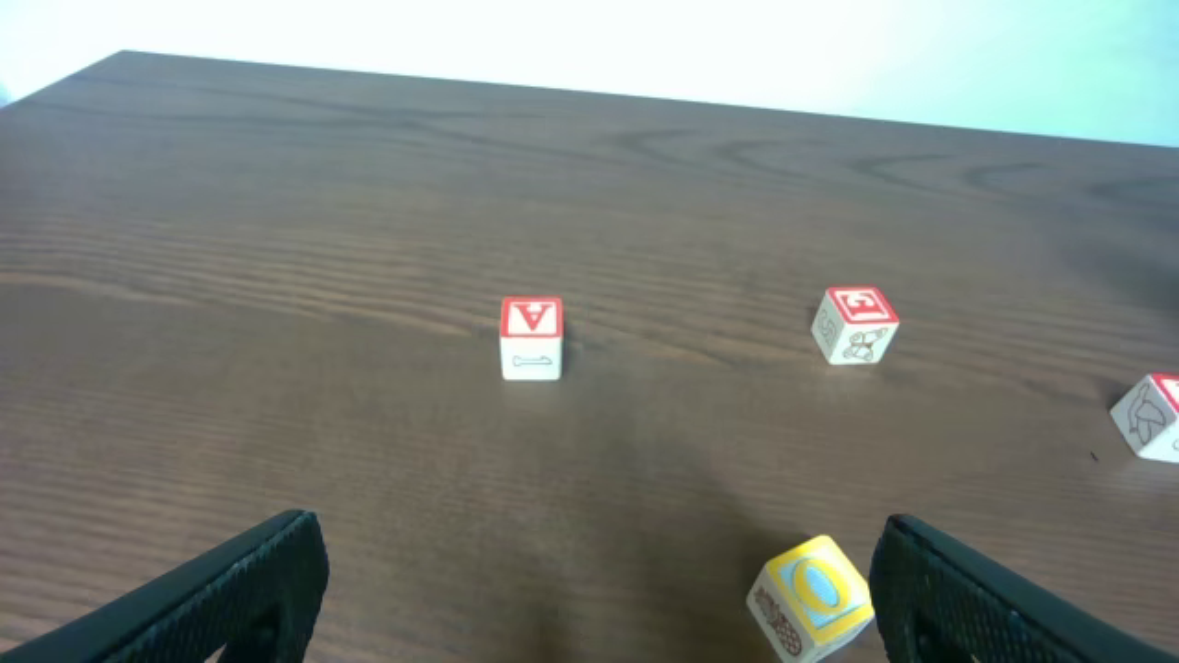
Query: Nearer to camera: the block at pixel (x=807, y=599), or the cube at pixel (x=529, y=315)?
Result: The block.
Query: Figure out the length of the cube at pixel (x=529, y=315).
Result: Approx. 4.2 centimetres.
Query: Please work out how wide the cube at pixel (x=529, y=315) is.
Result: Approx. 2.9 centimetres.
